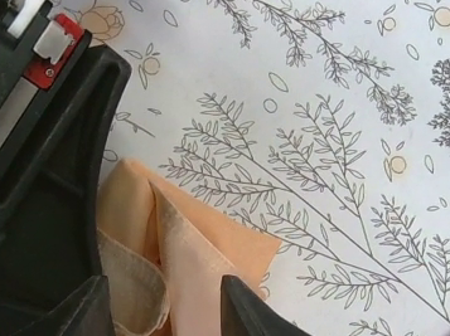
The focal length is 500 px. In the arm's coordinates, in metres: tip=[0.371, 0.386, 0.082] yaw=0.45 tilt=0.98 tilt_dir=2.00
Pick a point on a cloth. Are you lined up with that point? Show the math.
Cloth: pixel (169, 247)
Spot straight below the gripper: (162, 286)
Error right in the picture ≈ 0.002 m
Error up in the picture ≈ 0.014 m
Picture right, in the arm's axes = (cos(yaw), sin(yaw)) = (cos(0.45), sin(0.45)) = (0.900, 0.435)
Picture up, in the arm's axes = (-sin(yaw), cos(yaw)) = (-0.435, 0.900)
Move = error right × picture right + error up × picture up = 0.002 × (0.900, 0.435) + 0.014 × (-0.435, 0.900) = (-0.004, 0.013) m
New position = tip + move = (0.371, 0.386) + (-0.004, 0.013) = (0.367, 0.399) m
Length of the move = √((-0.004)² + 0.013²) = 0.014 m
Lined up (within 0.02 m)? 0.014 < 0.02, so yes
